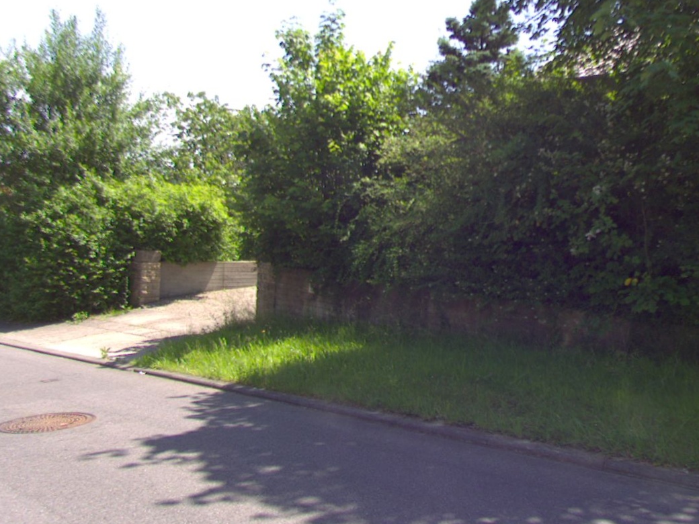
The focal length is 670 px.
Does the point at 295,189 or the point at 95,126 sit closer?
the point at 295,189

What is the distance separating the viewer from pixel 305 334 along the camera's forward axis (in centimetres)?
1028

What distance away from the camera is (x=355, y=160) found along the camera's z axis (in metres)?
10.9

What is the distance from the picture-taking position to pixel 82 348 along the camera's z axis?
1217 cm

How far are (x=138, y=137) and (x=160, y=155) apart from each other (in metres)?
0.78

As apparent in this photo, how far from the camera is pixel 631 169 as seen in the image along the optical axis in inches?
280

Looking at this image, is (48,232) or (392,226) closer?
(392,226)

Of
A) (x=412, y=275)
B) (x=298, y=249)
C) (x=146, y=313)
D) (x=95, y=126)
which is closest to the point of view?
(x=412, y=275)

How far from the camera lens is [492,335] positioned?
852 cm

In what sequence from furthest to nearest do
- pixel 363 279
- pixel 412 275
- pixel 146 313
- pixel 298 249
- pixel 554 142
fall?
pixel 146 313
pixel 298 249
pixel 363 279
pixel 412 275
pixel 554 142

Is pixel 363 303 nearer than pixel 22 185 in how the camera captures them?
Yes

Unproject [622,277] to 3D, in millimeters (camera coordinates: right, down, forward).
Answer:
(3132, 179, 7443)

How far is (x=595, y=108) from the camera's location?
7895 mm

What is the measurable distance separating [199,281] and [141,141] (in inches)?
179

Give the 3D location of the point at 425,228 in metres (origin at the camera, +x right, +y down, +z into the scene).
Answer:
(1.09, -0.46, 9.41)

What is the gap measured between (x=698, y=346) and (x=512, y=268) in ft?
7.91

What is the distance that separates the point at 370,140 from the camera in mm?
10466

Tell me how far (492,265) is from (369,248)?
1.99 meters

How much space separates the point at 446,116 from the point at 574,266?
2.57 meters

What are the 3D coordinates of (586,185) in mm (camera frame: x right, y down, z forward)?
(2661, -841, 7323)

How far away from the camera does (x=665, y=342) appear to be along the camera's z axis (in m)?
7.25

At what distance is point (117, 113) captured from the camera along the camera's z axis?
18.9 meters

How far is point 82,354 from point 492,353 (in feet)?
23.0
